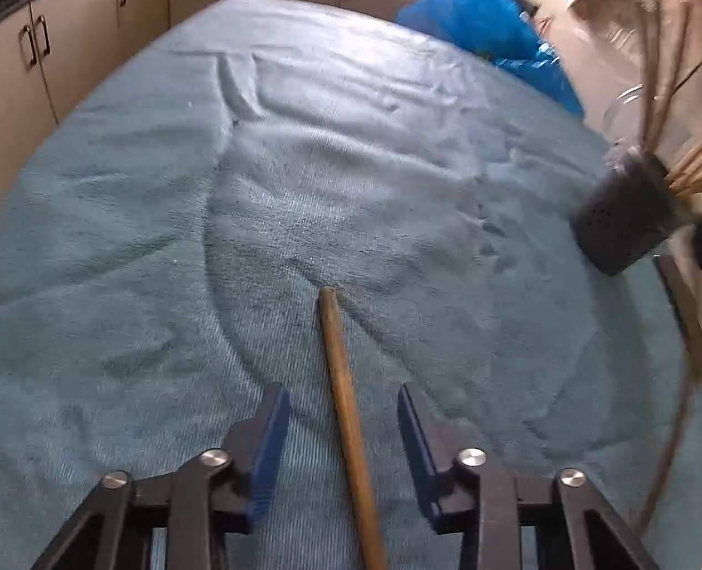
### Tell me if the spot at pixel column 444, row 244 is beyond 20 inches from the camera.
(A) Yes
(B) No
(B) No

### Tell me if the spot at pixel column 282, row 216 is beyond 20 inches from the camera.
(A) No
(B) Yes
(A) No

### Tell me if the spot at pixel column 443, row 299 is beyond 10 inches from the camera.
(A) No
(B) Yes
(A) No

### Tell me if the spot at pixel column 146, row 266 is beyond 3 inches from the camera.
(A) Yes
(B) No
(A) Yes

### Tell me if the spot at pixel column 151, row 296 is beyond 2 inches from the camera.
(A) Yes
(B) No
(A) Yes

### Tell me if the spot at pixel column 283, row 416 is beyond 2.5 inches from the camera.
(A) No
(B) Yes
(B) Yes

